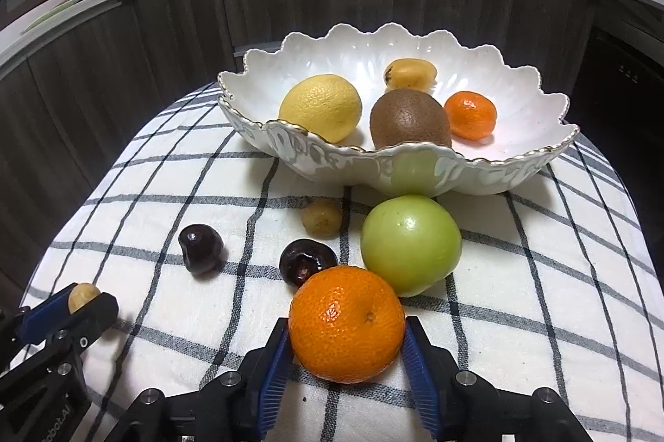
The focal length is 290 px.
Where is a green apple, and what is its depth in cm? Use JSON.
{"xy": [411, 243], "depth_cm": 11.7}
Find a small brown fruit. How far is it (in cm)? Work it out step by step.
Pixel: (322, 218)
Opposite edges: (300, 218), (342, 218)
Apparent size = 342 - 300 = 42 px
True size ≈ 2.4 cm
Distance from the camera = focal length · true size / apparent size = 290 · 2.4 / 42 = 16.6 cm
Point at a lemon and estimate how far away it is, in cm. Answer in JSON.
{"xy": [321, 107], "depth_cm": 16.9}
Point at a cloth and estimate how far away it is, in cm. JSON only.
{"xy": [528, 278], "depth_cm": 14.8}
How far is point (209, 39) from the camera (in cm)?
62.3
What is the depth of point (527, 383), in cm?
11.2
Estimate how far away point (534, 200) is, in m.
0.18
